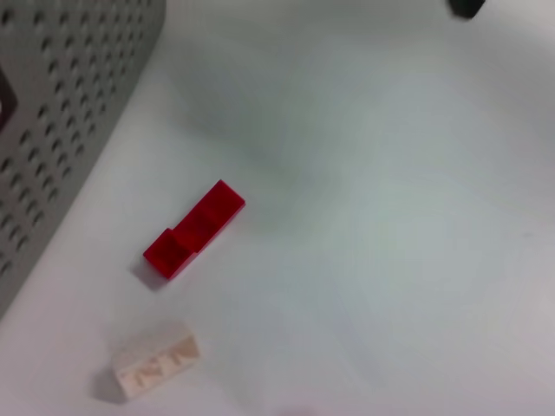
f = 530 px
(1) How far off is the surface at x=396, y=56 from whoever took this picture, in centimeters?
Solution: I'd say 30.0 centimeters.
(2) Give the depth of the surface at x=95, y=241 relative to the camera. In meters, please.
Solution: About 0.228 meters from the camera.
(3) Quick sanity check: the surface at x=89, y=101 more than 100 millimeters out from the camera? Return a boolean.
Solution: true
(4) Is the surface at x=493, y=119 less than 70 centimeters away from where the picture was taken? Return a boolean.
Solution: true
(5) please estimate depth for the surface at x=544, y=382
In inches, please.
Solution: That's 9.7 inches.
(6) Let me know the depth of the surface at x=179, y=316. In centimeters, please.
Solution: 22.4 centimeters from the camera.
